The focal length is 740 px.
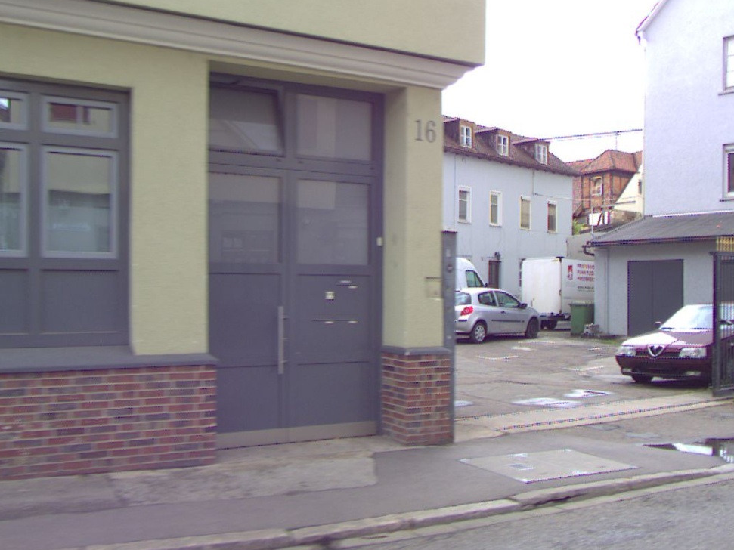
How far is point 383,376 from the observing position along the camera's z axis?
24.4 feet

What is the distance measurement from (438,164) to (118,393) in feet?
12.1

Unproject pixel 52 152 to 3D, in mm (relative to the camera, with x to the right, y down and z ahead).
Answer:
(-2607, -976, 6014)

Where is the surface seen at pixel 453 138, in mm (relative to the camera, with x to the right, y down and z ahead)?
(3597, -5513, 31734)

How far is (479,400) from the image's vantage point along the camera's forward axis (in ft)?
33.1

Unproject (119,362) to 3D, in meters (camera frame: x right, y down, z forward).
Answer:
(-1.96, 0.66, 5.75)

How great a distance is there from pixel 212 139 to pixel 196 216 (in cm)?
83

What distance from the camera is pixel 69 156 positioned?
6130 mm

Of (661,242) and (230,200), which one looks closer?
(230,200)

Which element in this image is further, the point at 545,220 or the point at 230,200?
the point at 545,220

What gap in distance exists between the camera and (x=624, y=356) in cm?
1308

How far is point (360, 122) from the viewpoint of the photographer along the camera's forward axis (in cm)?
765

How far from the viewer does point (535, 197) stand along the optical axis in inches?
1430

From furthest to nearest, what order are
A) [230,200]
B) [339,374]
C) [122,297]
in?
[339,374] > [230,200] > [122,297]

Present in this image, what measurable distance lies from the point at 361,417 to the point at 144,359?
2.47 meters

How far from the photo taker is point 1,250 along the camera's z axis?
5.54 metres

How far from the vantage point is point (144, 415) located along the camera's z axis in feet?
19.3

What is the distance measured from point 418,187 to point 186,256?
7.92 feet

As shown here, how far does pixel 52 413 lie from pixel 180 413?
99cm

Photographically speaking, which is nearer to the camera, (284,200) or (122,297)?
(122,297)

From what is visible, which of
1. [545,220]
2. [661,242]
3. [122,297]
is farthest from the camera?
[545,220]

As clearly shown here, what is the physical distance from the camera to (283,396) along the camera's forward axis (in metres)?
6.97

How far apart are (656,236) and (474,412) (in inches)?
563
